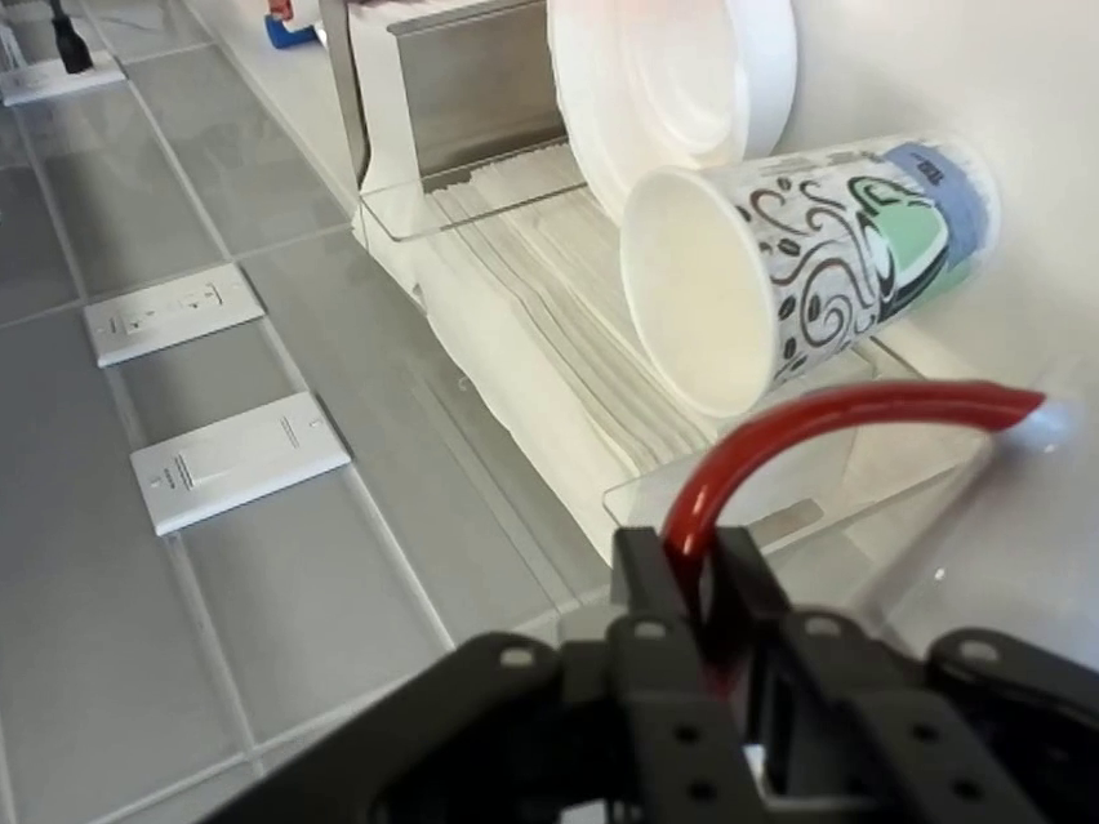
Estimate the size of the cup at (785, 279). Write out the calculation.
True span ≈ 12.6 cm
Edges: (628, 301), (985, 253)
Span in the image = √((985 - 628)² + (301 - 253)²) = 360 px
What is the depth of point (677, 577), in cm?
16.3
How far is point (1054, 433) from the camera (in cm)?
18.0
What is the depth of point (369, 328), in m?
0.630
